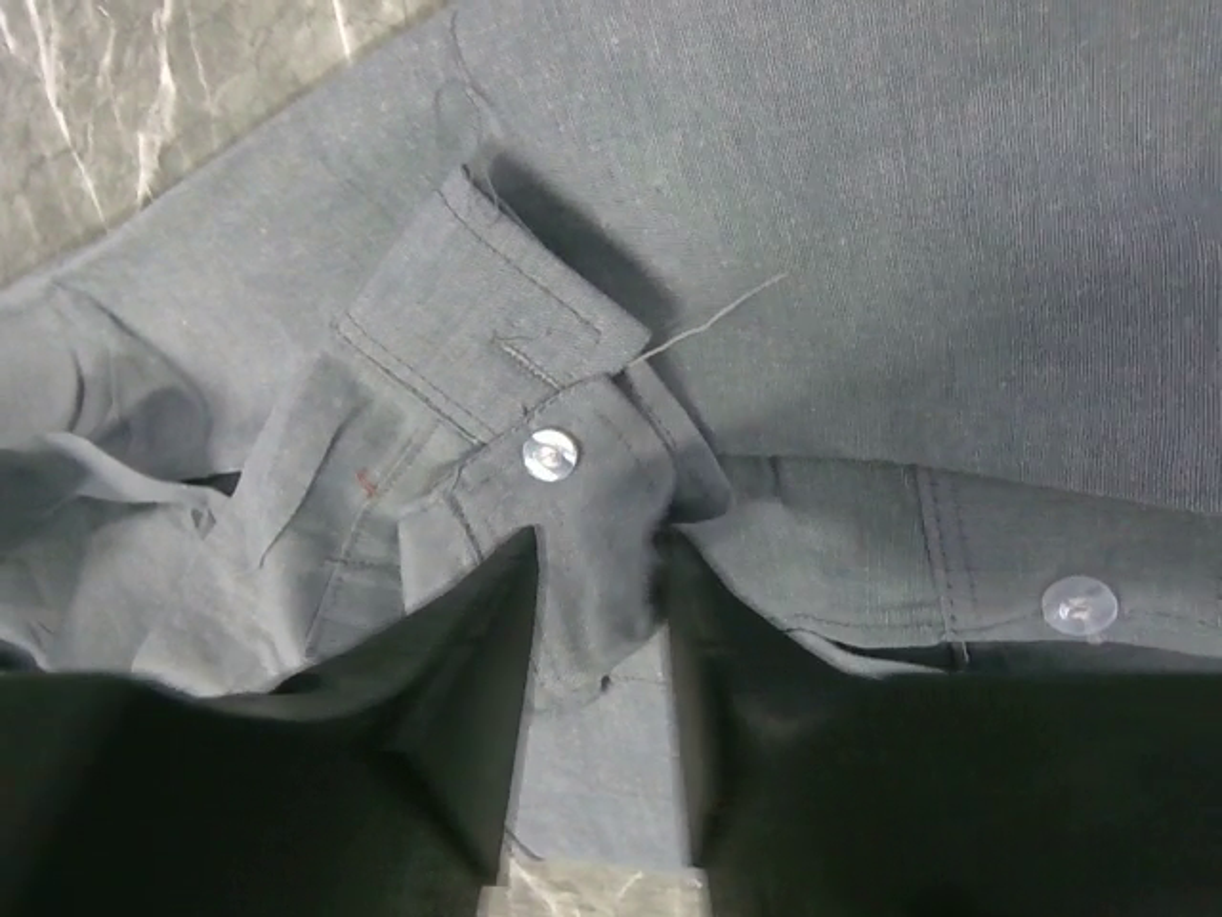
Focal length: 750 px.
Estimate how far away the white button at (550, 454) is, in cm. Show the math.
Actual span: about 1.1 cm
Endpoints: (550, 430), (550, 482)
Apparent span = 482 - 430 = 52 px
Depth = focal length * actual span / apparent span = 750 * 1.1 / 52 = 15.9 cm
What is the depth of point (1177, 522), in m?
0.122
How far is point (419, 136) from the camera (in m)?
0.144
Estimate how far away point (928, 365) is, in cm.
13.4
